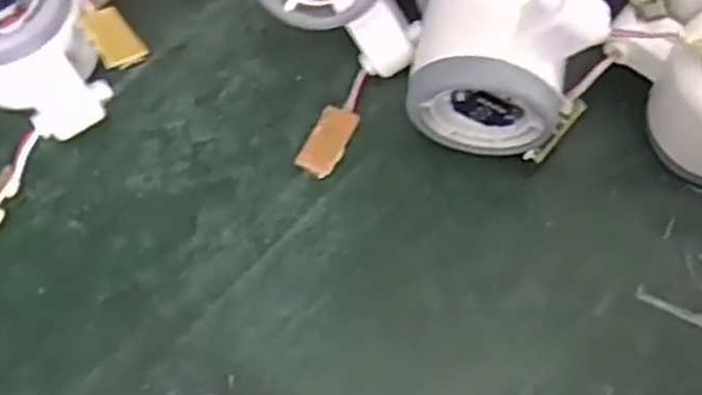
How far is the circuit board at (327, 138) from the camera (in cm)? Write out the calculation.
Edge pixels: (347, 109), (309, 175)
Physical size ≈ 3.2 cm
Size in the image = √((347 − 309)² + (175 − 109)²) = 76 px
Focal length ≈ 830 px
Distance = focal length × physical size / size in the image = 830 × 3.2 / 76 = 34.9 cm
